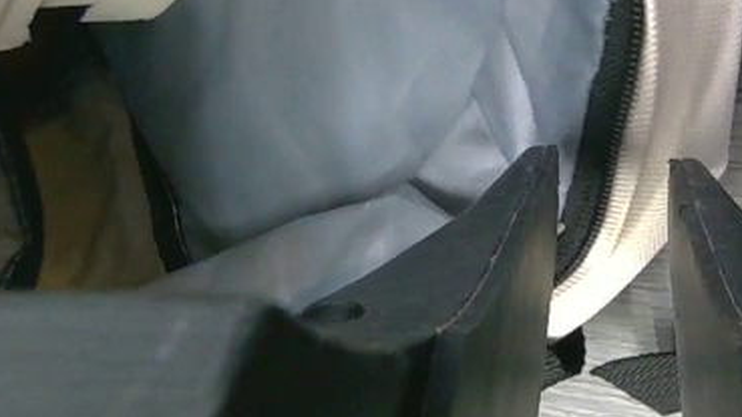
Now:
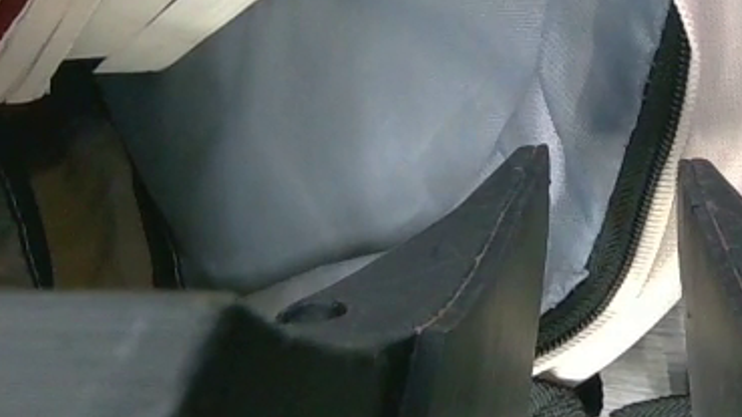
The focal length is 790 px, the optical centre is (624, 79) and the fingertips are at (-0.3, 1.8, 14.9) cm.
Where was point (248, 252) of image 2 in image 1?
[240, 201]
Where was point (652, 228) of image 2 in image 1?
[622, 182]
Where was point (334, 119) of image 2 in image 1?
[316, 65]
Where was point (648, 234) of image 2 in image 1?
[618, 189]
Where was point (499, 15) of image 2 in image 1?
out of view
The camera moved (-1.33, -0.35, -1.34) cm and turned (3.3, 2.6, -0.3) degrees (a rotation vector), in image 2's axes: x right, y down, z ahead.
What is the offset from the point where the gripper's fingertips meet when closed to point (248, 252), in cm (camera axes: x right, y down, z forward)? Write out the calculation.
In image 1: (240, 201)
Lens distortion: small
Corrected for the turn = (240, 201) rotated by (-3.3, -2.6, 0.3) degrees = (189, 249)
Parallax in x = 189 - 248 = -59 px
Pixels from centre = 189 - 624 = -435 px
Depth = (focal length × move right - pixels from centre × move ahead) / parallax = (790 × (-1.33) - (-435) × (-1.34)) / (-59) = (-1050.7 - 582.9) / (-59) = -1633.6 / (-59) = 27.7 cm
Right of the camera ≈ -13.3 cm
Down from the camera ≈ 6.1 cm
Offset = (right, down, depth) - fingertips = (-13.3, 6.1, 27.7) - (-0.3, 1.8, 14.9) = (-13.0, 4.3, 12.8) cm
If I closed now, would that point be between the fingertips? no
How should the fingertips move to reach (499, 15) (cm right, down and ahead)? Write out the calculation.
In image 1: out of view, so can't triangulate
Depth ≈ 20.8 cm
Right of the camera = (x - centre x) × depth / focal length = (499 - 624) × 20.8 / 790 = -3.3 cm
Down from the camera = (y - centre y) × depth / focal length = (15 - 79) × 20.8 / 790 = -1.7 cm
Offset = (right, down, depth) - fingertips = (-3.3, -1.7, 20.8) - (-0.3, 1.8, 14.9) = (-3.0, -3.5, 5.9) cm
If I closed now, would that point be between the fingertips? no
